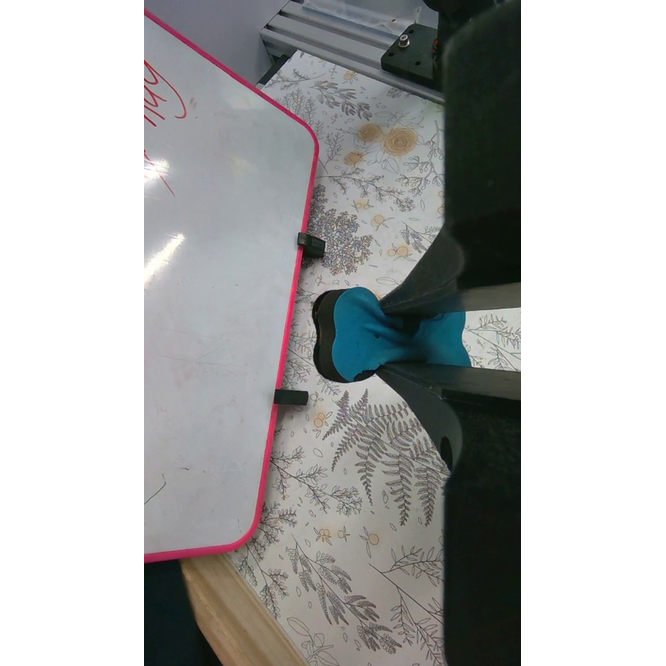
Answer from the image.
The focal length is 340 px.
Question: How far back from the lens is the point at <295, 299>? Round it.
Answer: about 13 inches

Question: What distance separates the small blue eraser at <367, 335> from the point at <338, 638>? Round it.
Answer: about 11 inches

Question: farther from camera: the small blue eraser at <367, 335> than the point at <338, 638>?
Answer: no

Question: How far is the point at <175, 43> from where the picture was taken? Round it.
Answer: about 11 inches

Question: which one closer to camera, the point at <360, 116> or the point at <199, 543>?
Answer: the point at <199, 543>

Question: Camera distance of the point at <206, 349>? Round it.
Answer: about 11 inches

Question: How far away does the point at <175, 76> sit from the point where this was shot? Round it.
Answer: about 11 inches

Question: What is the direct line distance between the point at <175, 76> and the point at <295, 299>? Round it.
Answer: about 9 inches

